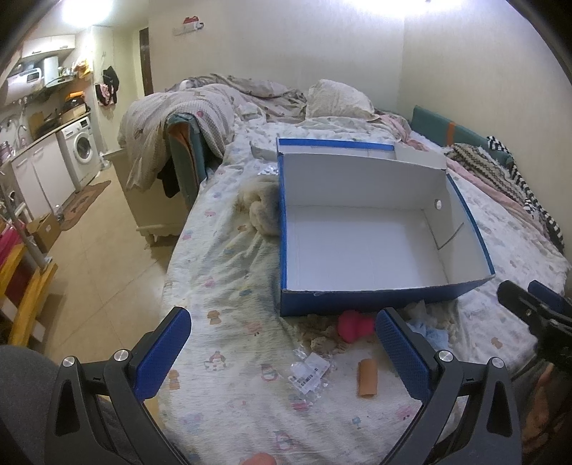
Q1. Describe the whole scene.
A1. A bed with a light patterned sheet fills most of the view, holding a white and blue container and a few small items. Rumpled blankets and a pillow lie toward the back. On the left, a tiled floor leads to an area with white cabinets and a washing machine.

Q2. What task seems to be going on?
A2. Probably putting small items into a container

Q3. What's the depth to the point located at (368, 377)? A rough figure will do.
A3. 0.23m

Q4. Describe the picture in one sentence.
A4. An open white container with blue edges sits on a patterned bed sheet with several small soft-looking items in front of it, and black gripper parts show at the bottom.

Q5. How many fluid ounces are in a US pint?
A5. 16 US fluid ounces

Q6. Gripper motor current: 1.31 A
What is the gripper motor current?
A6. The gripper motor current is 1.31 A.

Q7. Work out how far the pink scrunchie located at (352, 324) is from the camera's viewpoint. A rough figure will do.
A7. 0.26m

